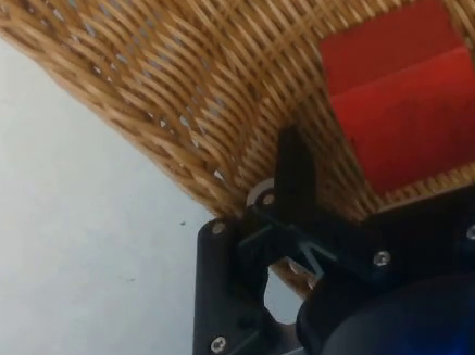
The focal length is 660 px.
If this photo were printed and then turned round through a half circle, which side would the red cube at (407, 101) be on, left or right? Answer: left
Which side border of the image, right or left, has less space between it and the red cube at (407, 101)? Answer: right
